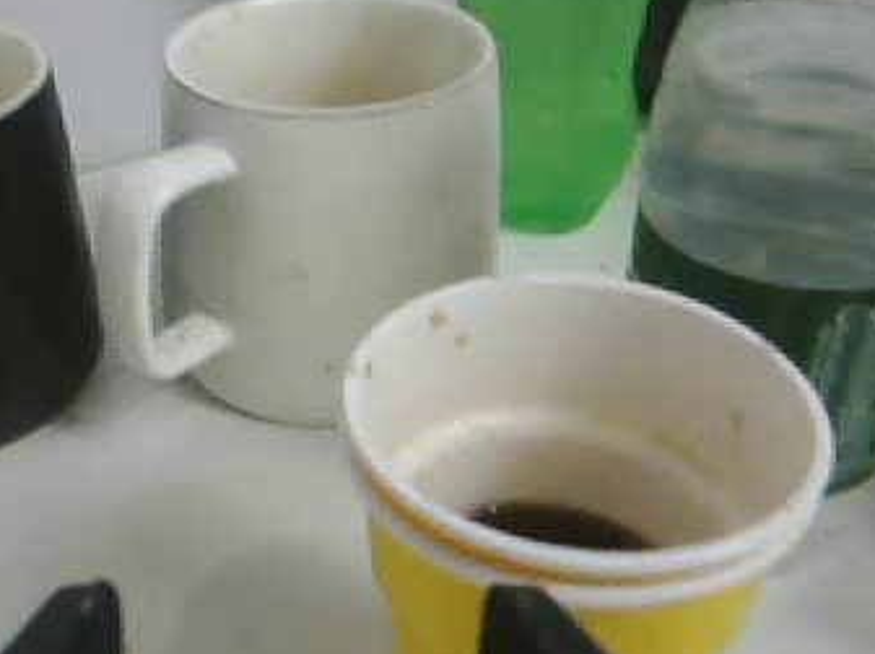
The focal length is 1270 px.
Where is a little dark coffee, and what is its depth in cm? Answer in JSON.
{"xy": [598, 533], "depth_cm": 22.6}
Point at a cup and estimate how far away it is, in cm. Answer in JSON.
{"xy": [323, 190], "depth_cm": 28.8}
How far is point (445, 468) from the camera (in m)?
0.232
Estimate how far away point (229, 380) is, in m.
0.322
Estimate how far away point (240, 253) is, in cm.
30.2
